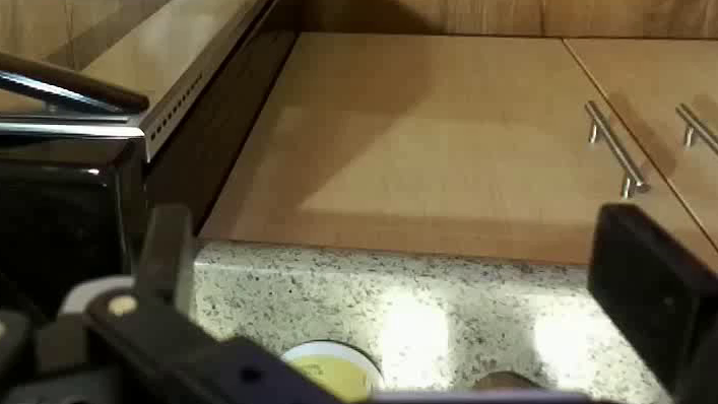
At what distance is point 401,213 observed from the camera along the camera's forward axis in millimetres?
640

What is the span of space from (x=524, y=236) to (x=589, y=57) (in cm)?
56.9

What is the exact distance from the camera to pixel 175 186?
1.731ft

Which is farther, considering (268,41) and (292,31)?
(292,31)

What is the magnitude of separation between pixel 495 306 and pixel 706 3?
0.93 m

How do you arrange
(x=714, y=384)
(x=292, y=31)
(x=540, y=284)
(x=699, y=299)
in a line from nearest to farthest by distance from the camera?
(x=714, y=384)
(x=699, y=299)
(x=540, y=284)
(x=292, y=31)

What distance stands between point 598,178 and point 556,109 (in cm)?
19.6

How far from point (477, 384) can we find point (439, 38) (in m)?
0.74

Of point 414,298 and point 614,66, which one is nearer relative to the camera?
point 414,298

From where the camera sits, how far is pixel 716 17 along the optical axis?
124.5 centimetres

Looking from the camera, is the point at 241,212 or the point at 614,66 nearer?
the point at 241,212

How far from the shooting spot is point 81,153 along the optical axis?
0.43 metres

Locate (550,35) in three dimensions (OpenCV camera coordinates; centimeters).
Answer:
(31.2, -27.7, 127.0)

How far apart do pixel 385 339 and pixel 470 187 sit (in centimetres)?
21.3

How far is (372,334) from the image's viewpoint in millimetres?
526

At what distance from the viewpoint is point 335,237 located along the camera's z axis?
1.966ft

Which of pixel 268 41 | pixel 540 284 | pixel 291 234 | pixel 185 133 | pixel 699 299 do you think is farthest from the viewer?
pixel 268 41

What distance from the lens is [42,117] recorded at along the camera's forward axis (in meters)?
0.46

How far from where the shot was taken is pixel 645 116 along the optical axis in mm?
878

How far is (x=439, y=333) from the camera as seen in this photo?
52.3 cm

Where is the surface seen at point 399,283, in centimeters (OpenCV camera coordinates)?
(2.6, 5.4, 50.7)

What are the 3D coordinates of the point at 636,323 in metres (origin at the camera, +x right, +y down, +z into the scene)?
(0.052, 0.023, 0.153)

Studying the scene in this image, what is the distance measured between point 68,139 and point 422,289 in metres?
0.25
